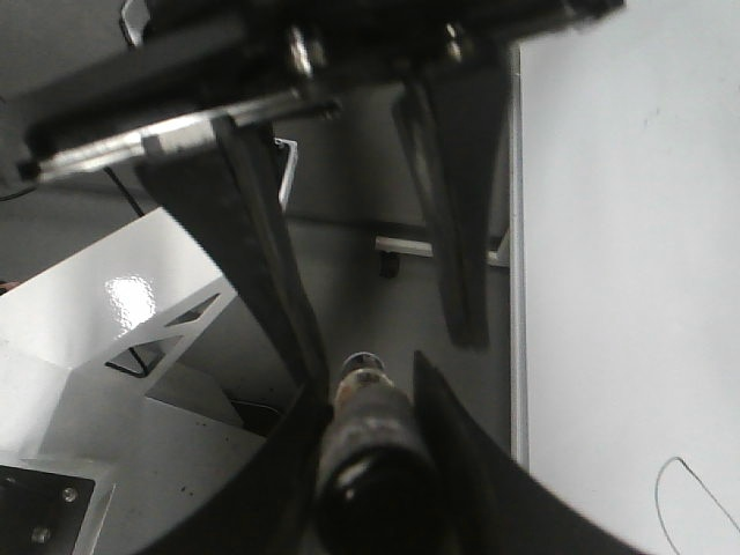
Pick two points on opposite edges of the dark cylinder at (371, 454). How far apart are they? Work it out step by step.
True size ≈ 1.6 cm
Opposite edges: (319, 454), (430, 454)
Apparent size = 430 − 319 = 111 px
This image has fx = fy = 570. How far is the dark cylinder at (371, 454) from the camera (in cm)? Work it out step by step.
Distance from the camera = focal length × true size ÷ apparent size = 570 × 1.6 ÷ 111 = 8.2 cm
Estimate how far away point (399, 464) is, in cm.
8.0
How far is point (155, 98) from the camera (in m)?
0.138
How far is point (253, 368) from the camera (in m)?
1.146
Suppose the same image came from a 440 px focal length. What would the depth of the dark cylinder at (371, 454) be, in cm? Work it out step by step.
Distance from the camera = focal length × true size ÷ apparent size = 440 × 1.6 ÷ 111 = 6.3 cm
